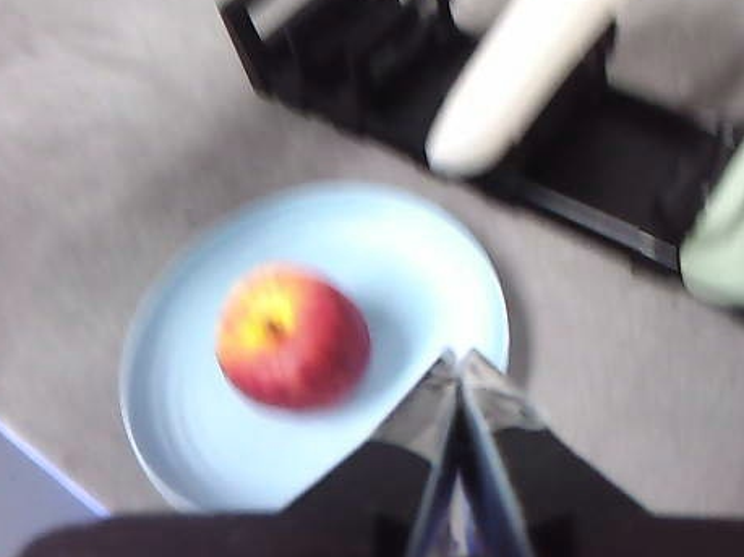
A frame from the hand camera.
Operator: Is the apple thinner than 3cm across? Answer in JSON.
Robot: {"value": false}
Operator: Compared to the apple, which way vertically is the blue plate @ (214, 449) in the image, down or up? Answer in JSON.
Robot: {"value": "down"}
